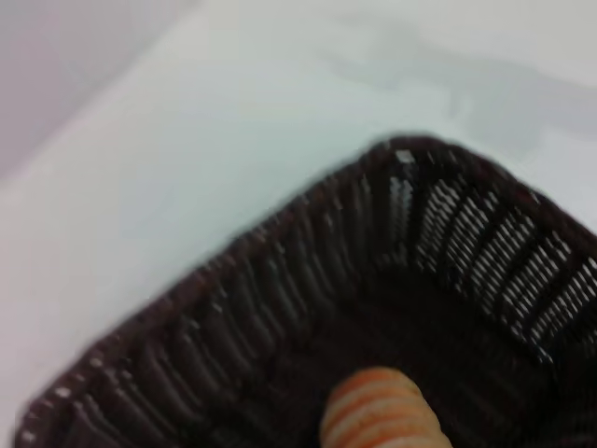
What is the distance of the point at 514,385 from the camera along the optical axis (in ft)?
1.146

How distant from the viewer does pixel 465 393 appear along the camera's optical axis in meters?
0.347

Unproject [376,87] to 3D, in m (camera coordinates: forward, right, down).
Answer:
(0.498, 0.073, -0.122)

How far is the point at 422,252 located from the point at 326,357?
0.100 metres

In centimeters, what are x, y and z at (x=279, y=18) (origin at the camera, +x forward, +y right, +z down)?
(55.0, -1.2, -20.1)

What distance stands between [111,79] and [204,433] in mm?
324

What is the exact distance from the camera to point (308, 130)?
47.2cm

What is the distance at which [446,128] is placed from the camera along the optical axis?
1.543ft

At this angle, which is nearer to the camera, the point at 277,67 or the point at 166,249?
the point at 166,249

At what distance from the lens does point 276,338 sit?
0.365m

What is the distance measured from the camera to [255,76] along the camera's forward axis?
0.510 m

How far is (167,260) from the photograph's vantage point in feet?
1.342

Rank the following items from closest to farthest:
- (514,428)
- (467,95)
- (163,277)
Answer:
(514,428)
(163,277)
(467,95)

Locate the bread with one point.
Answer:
(378, 415)

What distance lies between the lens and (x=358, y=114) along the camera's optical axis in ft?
1.578

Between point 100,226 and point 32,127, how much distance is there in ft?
0.358

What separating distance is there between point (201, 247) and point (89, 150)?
13.6cm
